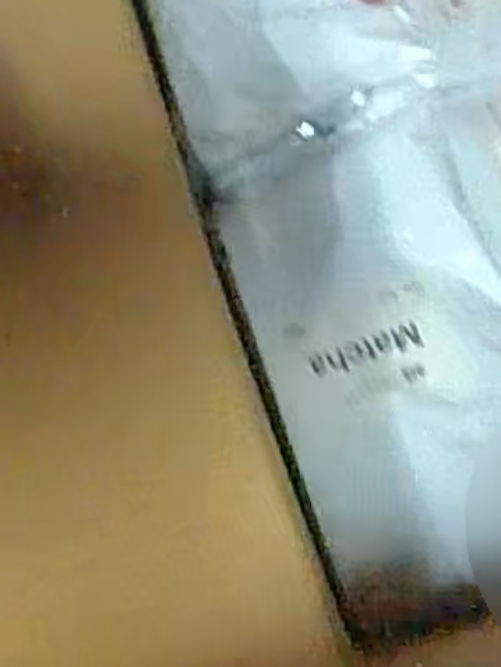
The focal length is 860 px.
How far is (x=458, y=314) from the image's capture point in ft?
1.419

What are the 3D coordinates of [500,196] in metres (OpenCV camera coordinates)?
(0.144, -0.079, 0.486)

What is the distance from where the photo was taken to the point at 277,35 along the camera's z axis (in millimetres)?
457

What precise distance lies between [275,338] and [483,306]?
10.9cm

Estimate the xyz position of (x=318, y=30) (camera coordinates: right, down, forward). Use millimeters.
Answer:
(37, -160, 454)

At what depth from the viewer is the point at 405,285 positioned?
0.438 m

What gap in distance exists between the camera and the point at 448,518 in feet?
1.351

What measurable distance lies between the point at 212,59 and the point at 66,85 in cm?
10.3

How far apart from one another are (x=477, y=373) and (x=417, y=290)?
0.170ft

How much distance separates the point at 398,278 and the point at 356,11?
14.5cm

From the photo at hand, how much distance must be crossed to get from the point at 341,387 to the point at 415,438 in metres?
0.045

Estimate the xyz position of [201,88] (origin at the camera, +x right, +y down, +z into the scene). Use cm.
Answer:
(-2.7, -13.9, 49.2)

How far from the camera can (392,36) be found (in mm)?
444

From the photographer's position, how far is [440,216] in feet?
1.448

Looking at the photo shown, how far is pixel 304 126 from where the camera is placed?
47.9 centimetres

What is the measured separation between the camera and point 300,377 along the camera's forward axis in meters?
0.440

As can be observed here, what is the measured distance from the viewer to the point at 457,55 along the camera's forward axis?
498 mm
